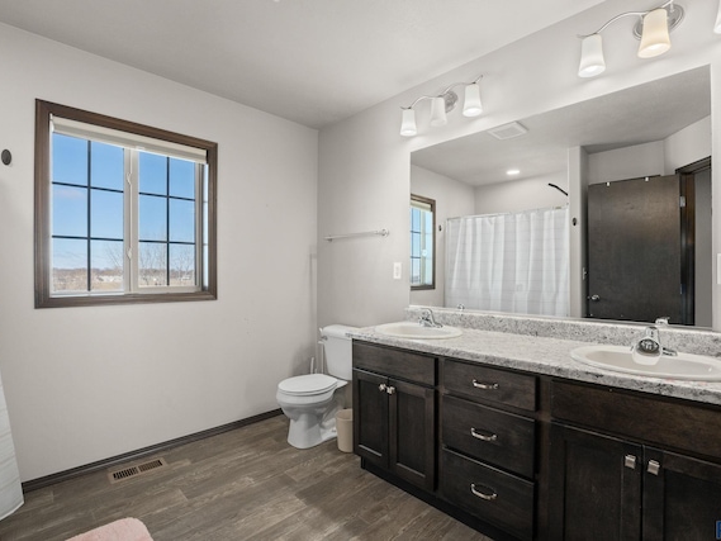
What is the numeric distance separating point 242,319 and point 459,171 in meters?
1.99

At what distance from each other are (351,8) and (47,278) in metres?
2.26

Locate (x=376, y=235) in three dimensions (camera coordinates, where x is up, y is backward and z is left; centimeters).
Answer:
(28, -290, -13)

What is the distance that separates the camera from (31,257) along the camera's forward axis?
2.09 m

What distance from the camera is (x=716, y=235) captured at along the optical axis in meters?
1.50

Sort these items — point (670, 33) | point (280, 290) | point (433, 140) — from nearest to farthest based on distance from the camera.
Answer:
point (670, 33)
point (433, 140)
point (280, 290)

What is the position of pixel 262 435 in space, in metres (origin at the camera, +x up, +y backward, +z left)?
(-1.25, -2.78, 0.74)

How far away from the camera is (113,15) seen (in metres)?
1.92

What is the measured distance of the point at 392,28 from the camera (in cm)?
200

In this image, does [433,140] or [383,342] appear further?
[433,140]

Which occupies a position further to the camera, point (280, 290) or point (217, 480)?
point (280, 290)

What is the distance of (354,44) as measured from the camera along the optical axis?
7.03ft

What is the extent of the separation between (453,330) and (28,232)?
2.51m

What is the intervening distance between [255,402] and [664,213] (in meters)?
2.97

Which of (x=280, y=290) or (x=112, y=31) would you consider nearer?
(x=112, y=31)

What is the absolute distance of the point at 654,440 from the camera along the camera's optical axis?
1.18m

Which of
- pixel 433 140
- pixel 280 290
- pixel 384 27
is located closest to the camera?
pixel 384 27

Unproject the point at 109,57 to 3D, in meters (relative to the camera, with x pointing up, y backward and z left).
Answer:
(1.33, -2.31, 1.57)

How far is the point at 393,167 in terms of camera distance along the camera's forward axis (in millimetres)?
2773

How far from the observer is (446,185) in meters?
2.50

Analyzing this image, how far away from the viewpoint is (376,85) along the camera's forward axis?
2.61m

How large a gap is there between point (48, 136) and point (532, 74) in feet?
9.16

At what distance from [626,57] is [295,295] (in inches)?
108
